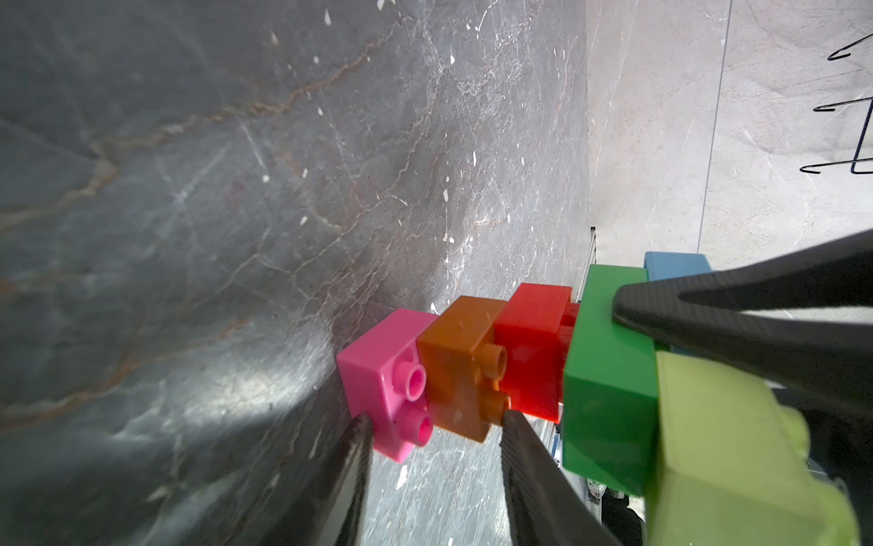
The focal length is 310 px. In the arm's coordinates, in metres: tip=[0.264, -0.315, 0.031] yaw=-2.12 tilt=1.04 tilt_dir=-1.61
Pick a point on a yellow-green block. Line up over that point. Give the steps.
Yellow-green block: pixel (732, 487)
Where the gripper would land: (435, 433)
Error right in the image: about -0.011 m, after correcting for the viewing angle (in raw pixels, the point is right of the landing spot)
Error up in the image: about 0.018 m, after correcting for the viewing angle (in raw pixels, the point is below the landing spot)
Image right, in the arm's axes = (cos(yaw), sin(yaw)) = (cos(-2.12), sin(-2.12)) = (-0.522, -0.853)
Image up, in the arm's axes = (-sin(yaw), cos(yaw)) = (0.853, -0.522)
Move = error right * image right + error up * image up = -0.011 * (-0.522, -0.853) + 0.018 * (0.853, -0.522) = (0.021, 0.000) m
Target = tip + move = (0.264, -0.315) + (0.021, 0.000) = (0.285, -0.315) m
Length of the move = sqrt(0.021^2 + 0.000^2) = 0.021 m
Lined up already (within 0.02 m)? 0.021 >= 0.02, so no
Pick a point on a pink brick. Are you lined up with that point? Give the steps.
Pink brick: pixel (383, 374)
Where the gripper would land: (435, 433)
Error right in the image: about -0.020 m
Error up in the image: about 0.024 m
Image right, in the arm's axes = (cos(yaw), sin(yaw)) = (cos(-2.12), sin(-2.12)) = (-0.522, -0.853)
Image up, in the arm's axes = (-sin(yaw), cos(yaw)) = (0.853, -0.522)
Move = error right * image right + error up * image up = -0.020 * (-0.522, -0.853) + 0.024 * (0.853, -0.522) = (0.031, 0.005) m
Target = tip + move = (0.264, -0.315) + (0.031, 0.005) = (0.295, -0.310) m
Length of the move = sqrt(0.031^2 + 0.005^2) = 0.031 m
Lined up (within 0.02 m)? 0.031 >= 0.02, so no
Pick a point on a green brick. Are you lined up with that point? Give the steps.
Green brick: pixel (610, 372)
Where the gripper would land: (435, 433)
Error right in the image: about 0.000 m
Error up in the image: about 0.028 m
Image right, in the arm's axes = (cos(yaw), sin(yaw)) = (cos(-2.12), sin(-2.12)) = (-0.522, -0.853)
Image up, in the arm's axes = (-sin(yaw), cos(yaw)) = (0.853, -0.522)
Move = error right * image right + error up * image up = 0.000 * (-0.522, -0.853) + 0.028 * (0.853, -0.522) = (0.024, -0.015) m
Target = tip + move = (0.264, -0.315) + (0.024, -0.015) = (0.288, -0.330) m
Length of the move = sqrt(0.024^2 + (-0.015)^2) = 0.028 m
Lined up (within 0.02 m)? 0.028 >= 0.02, so no
